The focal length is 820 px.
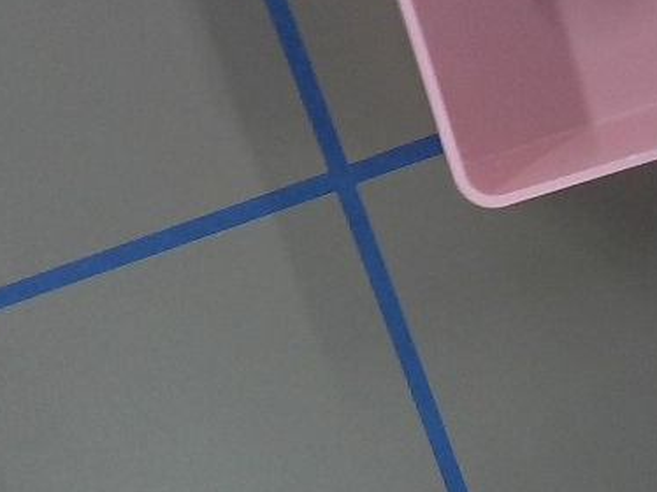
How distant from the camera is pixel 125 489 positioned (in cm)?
41.3

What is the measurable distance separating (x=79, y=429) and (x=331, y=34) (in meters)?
0.228

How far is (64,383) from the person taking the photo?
0.406 m

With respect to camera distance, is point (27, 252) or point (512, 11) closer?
point (512, 11)

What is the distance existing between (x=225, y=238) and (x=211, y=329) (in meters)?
0.046

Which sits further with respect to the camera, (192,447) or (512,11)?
(192,447)

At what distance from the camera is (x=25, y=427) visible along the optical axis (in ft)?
1.345

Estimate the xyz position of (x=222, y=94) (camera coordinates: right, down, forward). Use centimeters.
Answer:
(-4.9, -7.0, 38.5)

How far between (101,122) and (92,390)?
13.0 centimetres

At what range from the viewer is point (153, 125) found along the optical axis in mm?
388

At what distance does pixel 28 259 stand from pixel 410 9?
23.5cm

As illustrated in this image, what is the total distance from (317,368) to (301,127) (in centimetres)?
11.7

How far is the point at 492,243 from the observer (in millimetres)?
390

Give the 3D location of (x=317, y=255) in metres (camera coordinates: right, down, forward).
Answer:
(-0.005, 0.005, 0.394)

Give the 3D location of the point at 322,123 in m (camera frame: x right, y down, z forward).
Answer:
(-0.003, -0.057, 0.385)

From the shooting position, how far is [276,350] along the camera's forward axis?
401 millimetres

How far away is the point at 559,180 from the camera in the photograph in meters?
0.269

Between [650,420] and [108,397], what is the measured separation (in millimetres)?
271

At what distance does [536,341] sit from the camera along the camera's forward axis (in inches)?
15.59

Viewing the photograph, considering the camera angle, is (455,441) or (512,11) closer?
(512,11)

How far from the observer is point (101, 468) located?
0.412 metres
